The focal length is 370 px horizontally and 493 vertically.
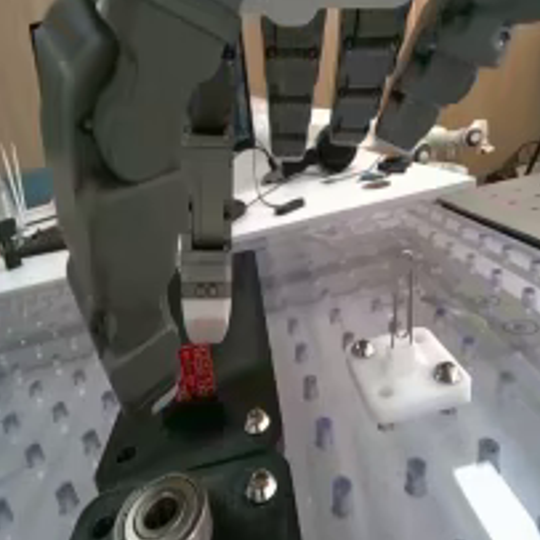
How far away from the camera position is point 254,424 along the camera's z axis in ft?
0.446

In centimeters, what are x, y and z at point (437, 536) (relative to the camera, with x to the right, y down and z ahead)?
(4.7, 5.6, 10.1)

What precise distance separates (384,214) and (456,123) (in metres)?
2.761

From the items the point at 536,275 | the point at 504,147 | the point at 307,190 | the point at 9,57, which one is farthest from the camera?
the point at 504,147

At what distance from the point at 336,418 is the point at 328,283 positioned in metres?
0.111

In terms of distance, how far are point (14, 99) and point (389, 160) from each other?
2.698 metres

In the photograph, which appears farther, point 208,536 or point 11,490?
point 11,490

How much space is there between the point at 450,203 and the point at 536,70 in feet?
10.198

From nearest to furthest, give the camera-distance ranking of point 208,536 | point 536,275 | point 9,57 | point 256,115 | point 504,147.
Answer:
point 208,536, point 536,275, point 256,115, point 9,57, point 504,147

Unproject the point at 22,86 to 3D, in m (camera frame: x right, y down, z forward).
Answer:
(-1.698, -0.950, 2.485)

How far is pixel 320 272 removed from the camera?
0.267 m

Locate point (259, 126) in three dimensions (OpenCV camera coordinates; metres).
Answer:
(-0.029, -0.299, 1.009)

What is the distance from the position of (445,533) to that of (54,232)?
100.0 centimetres

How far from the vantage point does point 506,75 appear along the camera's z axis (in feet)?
8.714

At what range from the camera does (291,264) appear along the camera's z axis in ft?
0.949

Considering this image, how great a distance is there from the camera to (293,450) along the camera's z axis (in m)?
0.135

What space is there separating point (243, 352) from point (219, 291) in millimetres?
41

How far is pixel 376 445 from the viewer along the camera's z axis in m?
0.130

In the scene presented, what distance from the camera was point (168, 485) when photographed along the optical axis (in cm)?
9.8

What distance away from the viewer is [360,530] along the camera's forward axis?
107 mm

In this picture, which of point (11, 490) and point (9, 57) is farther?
point (9, 57)

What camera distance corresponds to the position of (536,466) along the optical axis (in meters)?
0.113
